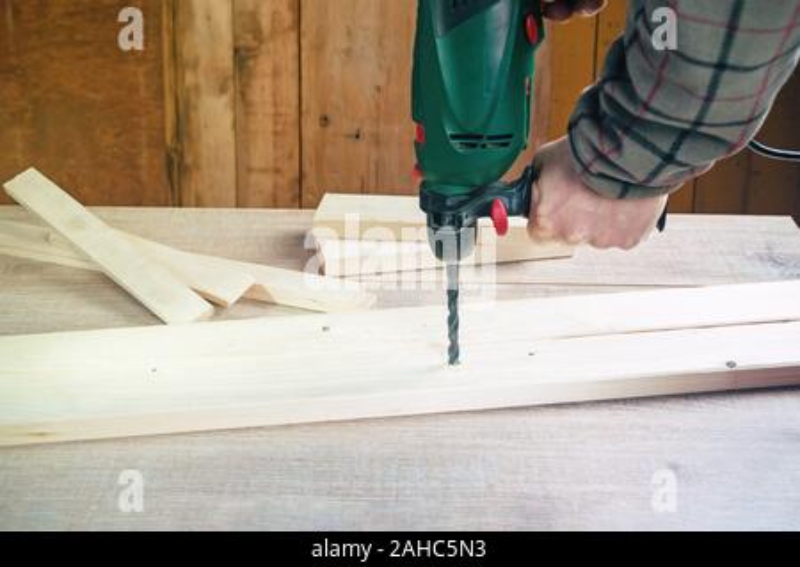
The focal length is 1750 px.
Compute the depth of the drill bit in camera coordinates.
about 1.55 meters

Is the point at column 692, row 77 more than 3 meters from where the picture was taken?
no

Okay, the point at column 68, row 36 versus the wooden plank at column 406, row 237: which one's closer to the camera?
the wooden plank at column 406, row 237

